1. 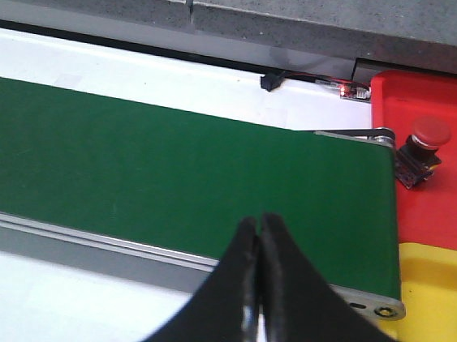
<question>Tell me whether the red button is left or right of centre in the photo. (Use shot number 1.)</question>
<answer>right</answer>
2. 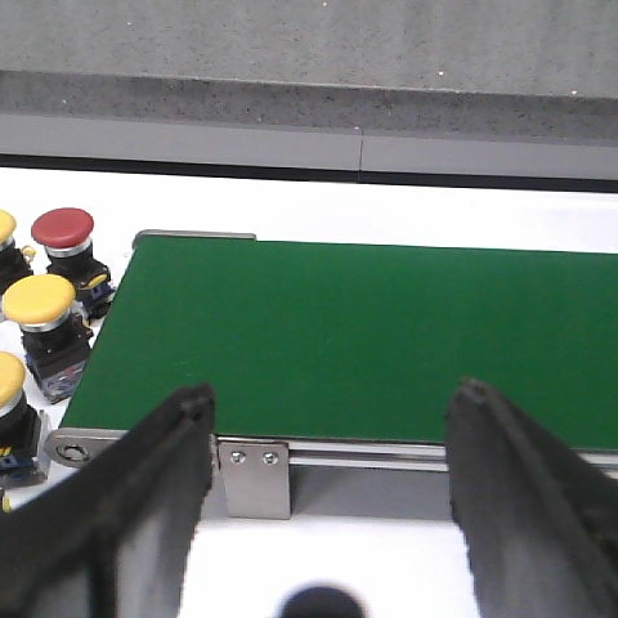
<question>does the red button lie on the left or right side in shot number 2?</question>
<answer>left</answer>
